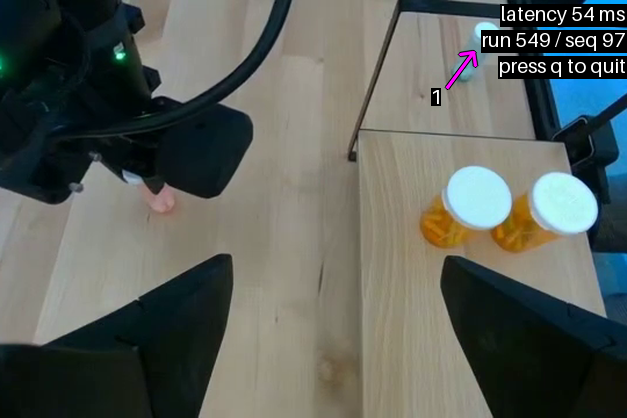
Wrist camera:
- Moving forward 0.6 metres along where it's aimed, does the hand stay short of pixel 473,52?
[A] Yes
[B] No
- B
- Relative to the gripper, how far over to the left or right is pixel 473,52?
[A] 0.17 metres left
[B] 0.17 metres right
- B
